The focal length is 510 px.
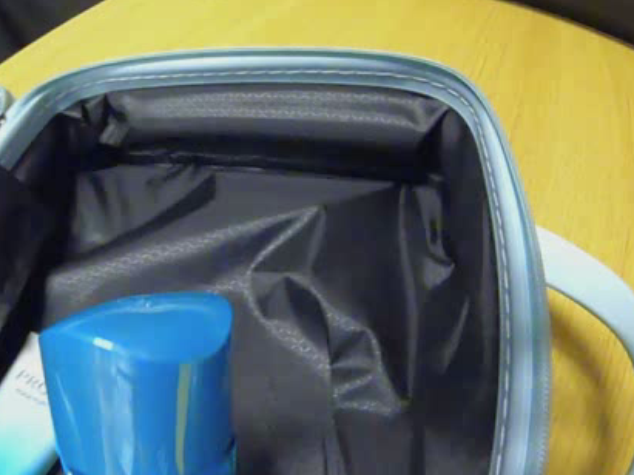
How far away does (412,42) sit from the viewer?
0.426m

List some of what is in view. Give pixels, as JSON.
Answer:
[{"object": "clear blue bottle", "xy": [147, 426]}, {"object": "suitcase", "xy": [494, 256]}]

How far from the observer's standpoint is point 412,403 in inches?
7.43

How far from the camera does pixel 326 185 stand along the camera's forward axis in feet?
0.869

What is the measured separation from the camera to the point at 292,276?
0.749ft

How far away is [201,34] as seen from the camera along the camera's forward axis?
0.454 meters

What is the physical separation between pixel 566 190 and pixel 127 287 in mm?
282

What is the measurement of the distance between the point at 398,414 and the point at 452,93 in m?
0.162

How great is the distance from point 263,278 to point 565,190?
0.218 metres

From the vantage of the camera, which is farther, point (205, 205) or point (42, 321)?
point (205, 205)

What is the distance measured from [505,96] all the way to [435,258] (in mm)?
221

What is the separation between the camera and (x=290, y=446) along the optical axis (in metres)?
0.183

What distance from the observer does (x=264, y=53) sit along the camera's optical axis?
24.9cm

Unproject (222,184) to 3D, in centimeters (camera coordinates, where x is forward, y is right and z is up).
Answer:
(27.1, -5.0, 3.4)

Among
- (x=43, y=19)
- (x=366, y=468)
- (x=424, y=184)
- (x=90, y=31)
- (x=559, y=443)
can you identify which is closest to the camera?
(x=366, y=468)

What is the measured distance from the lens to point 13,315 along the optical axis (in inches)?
7.98

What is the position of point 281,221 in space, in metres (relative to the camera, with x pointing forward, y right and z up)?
(0.248, -0.017, 0.009)
